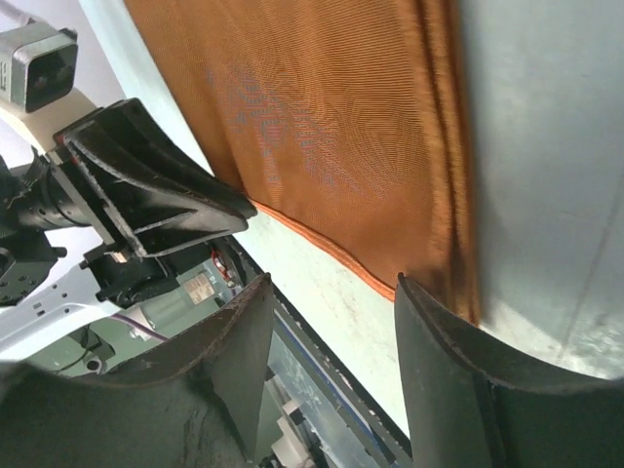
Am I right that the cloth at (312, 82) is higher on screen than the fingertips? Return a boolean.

True

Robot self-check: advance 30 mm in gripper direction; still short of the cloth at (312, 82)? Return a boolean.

True

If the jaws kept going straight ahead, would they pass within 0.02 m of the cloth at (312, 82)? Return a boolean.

False

